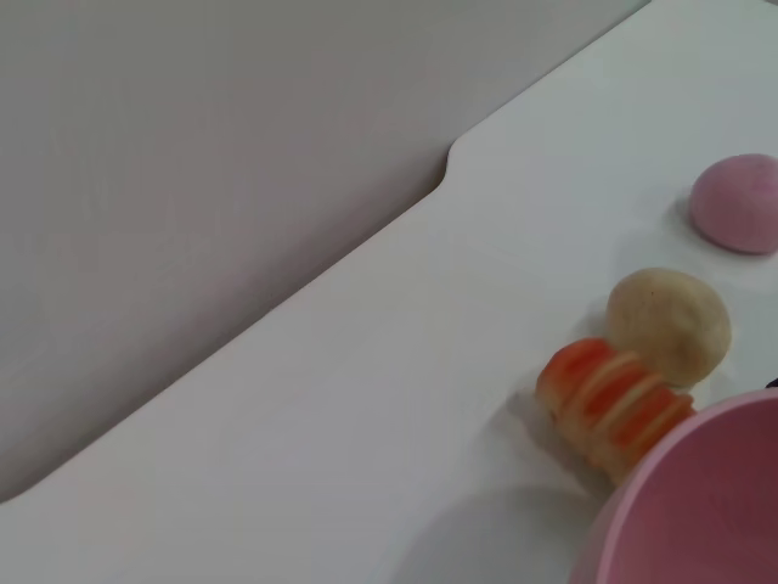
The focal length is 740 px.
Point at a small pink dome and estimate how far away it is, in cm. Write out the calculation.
Pixel: (733, 206)
Opposite edges: (734, 156), (734, 250)
Span in pixels = 250 - 156 = 94 px
Actual span ≈ 5.8 cm
Distance from the camera = focal length * actual span / span in pixels = 740 * 5.8 / 94 = 45.7 cm
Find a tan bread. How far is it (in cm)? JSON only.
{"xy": [669, 316], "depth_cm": 37.9}
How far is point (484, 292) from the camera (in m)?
0.441
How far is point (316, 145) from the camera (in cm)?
42.0
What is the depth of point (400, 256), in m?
0.460
